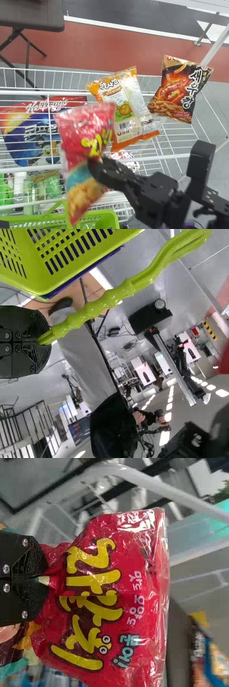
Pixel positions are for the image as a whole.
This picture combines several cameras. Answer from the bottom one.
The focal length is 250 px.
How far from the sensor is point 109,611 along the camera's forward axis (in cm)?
17.7

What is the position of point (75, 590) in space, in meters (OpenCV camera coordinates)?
(-0.028, 0.013, 0.179)

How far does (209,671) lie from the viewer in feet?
4.559

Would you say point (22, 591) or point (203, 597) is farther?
point (203, 597)

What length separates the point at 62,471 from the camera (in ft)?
7.550

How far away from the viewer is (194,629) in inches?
60.12

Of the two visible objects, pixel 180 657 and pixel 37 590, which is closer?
pixel 37 590

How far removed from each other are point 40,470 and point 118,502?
1380 mm

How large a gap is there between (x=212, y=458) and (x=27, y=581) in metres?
1.869

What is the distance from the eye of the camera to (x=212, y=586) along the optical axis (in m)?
1.766

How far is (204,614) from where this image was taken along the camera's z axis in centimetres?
174.1

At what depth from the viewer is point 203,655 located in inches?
55.44

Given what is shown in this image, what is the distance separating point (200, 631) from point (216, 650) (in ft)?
0.483

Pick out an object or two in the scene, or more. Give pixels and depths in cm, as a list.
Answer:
- red-and-teal snack bag [101, 607]: 17.9 cm

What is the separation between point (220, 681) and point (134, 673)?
1.522m

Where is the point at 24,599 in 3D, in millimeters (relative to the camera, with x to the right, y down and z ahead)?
(-56, 17, 156)

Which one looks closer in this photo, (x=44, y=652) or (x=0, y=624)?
(x=0, y=624)

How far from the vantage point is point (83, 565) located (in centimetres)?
17.9
